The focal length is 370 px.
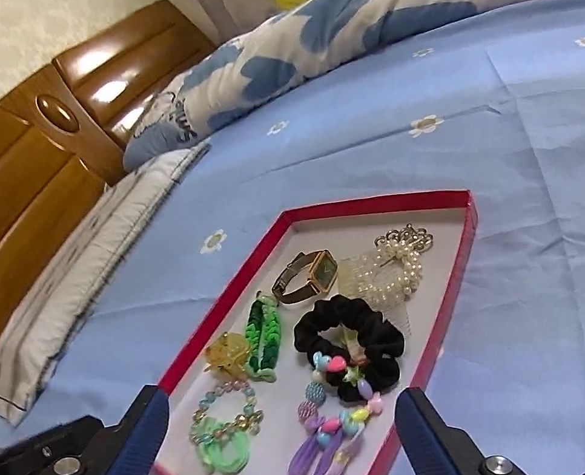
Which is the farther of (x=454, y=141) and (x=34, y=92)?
(x=34, y=92)

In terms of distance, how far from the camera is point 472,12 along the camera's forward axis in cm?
61.3

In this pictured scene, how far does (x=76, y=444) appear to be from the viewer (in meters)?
0.145

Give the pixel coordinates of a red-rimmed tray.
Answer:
(447, 301)

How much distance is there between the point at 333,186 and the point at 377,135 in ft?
0.347

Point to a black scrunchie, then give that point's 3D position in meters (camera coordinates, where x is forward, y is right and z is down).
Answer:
[353,340], at (0.248, 0.042, 0.070)

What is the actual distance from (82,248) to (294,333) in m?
0.622

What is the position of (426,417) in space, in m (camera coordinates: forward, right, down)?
(0.090, 0.038, 0.048)

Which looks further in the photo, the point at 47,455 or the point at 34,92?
the point at 34,92

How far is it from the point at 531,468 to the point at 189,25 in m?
1.925

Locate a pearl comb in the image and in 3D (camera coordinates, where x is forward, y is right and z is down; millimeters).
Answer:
(398, 261), at (286, 84, 18)

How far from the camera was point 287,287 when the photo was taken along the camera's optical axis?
352mm

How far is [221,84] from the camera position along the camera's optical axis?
2.978 feet

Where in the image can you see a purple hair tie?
(323,461)

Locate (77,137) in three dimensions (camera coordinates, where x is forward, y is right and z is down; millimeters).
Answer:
(1052, -694, -355)

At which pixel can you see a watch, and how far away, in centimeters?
[310, 273], 30.9 centimeters

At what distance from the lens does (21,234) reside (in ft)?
2.819

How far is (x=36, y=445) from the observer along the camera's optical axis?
128mm

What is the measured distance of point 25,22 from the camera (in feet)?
3.236

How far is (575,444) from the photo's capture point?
0.405 feet

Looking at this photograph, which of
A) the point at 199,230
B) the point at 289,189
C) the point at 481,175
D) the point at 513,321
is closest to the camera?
the point at 513,321

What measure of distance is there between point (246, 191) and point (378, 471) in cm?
46.7
